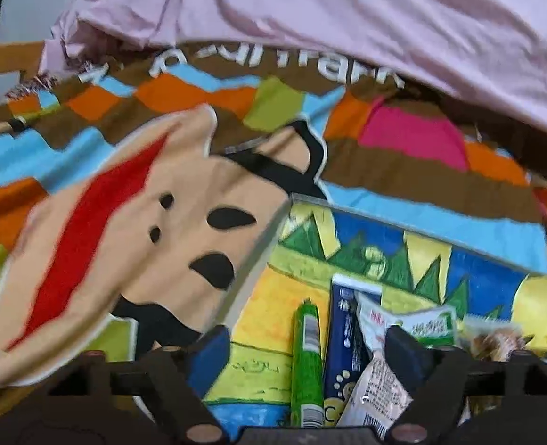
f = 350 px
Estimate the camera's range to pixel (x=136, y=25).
571 millimetres
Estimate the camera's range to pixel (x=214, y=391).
197 millimetres
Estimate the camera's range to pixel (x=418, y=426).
56 millimetres
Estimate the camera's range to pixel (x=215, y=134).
353 millimetres
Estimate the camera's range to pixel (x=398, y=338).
111 millimetres
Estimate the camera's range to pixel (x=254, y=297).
269 millimetres
